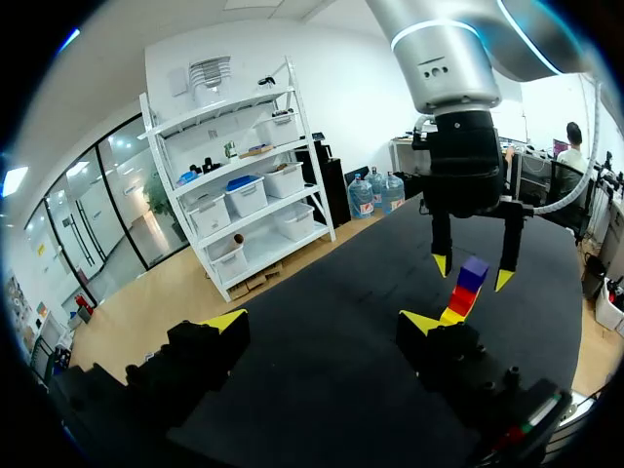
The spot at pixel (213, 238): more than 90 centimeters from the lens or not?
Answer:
yep
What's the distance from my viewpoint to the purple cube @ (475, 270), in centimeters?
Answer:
approximately 19.4 centimeters
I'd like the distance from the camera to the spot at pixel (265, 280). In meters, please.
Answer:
approximately 1.623 meters
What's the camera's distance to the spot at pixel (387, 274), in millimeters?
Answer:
approximately 433 millimeters
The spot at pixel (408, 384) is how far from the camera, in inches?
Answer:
approximately 8.7 inches
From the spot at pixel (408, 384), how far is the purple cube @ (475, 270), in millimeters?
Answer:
approximately 184 millimeters
